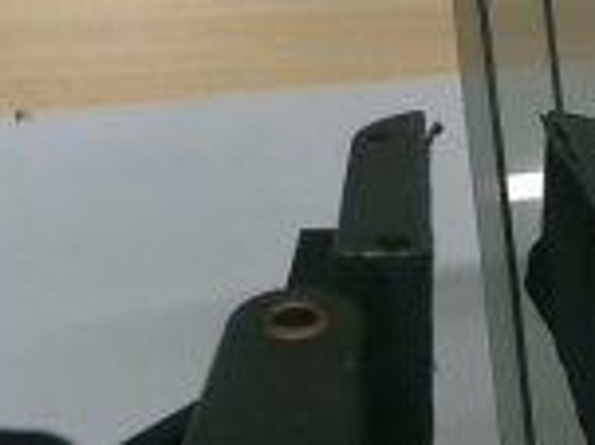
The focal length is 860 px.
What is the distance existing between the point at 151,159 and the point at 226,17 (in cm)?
6.8

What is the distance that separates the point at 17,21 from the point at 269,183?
9.4 cm

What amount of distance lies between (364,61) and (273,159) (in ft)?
0.195

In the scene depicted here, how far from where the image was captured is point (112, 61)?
0.237m

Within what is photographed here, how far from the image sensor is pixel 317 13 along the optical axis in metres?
0.252

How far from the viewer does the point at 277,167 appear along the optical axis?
20.0 cm

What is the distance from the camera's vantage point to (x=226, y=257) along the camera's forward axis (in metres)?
0.188

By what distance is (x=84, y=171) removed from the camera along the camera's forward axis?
0.195m

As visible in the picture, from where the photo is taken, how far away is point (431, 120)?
8.27 inches

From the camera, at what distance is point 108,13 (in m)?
0.244

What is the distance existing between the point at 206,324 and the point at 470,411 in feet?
0.185

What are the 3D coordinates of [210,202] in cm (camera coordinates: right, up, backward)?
(-1.9, 0.5, -19.4)

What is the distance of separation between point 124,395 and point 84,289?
2.4 centimetres

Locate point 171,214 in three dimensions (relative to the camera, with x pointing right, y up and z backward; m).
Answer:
(-0.027, 0.002, -0.192)

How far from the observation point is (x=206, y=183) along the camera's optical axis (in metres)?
0.197

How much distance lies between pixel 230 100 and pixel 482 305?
0.252 feet

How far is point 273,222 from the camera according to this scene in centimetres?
19.3

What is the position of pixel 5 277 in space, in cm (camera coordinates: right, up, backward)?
(-5.7, -1.0, -18.2)
